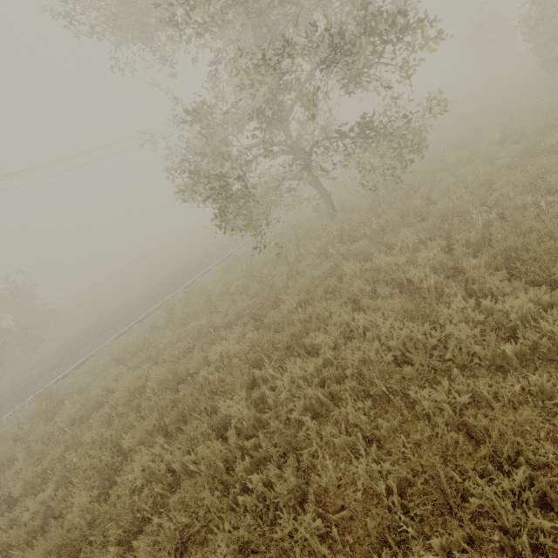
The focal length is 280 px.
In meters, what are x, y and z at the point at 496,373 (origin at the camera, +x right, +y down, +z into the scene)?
(2.66, 1.16, 3.41)

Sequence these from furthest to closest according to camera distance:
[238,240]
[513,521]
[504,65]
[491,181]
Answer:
[504,65]
[238,240]
[491,181]
[513,521]

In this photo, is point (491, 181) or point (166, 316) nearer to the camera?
point (491, 181)

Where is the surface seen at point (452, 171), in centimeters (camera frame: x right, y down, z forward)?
(549, -340, 880)

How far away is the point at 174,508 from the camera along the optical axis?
12.7 feet

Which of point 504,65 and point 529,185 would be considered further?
point 504,65

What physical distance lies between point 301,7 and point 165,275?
16042 millimetres

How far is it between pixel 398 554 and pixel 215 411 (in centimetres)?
341

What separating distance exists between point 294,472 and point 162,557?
165 centimetres

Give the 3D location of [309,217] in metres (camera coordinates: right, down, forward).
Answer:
(1.51, -3.00, 13.60)

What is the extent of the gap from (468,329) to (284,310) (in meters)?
3.53

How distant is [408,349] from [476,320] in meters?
0.98

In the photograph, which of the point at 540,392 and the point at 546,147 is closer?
the point at 540,392

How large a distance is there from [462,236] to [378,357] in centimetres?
351

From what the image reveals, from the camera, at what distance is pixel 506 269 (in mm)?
4746

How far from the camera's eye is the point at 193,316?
359 inches

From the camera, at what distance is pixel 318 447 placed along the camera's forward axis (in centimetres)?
371

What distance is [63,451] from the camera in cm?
597

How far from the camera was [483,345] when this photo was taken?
3557 millimetres

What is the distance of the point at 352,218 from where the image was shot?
1009 cm

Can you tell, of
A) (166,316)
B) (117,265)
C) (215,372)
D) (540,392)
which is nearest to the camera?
(540,392)

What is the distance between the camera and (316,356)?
479 cm

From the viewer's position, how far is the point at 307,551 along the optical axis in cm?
257
